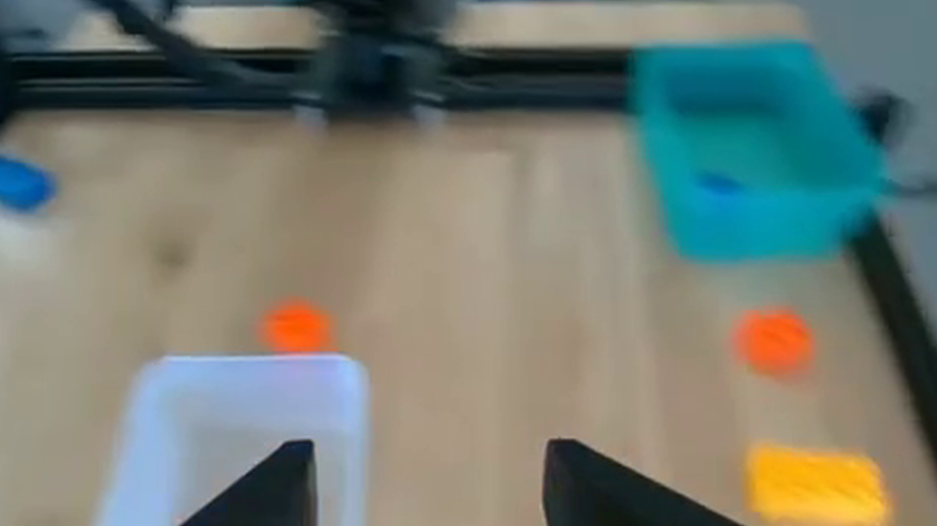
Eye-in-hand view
The teal bin near <765, 159> or the yellow block near <821, 490>, which one's closer? Format: JSON -> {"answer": "yellow block"}
Let me know whether the yellow block near <821, 490> exceeds 2 centimetres in width. Format: JSON -> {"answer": true}
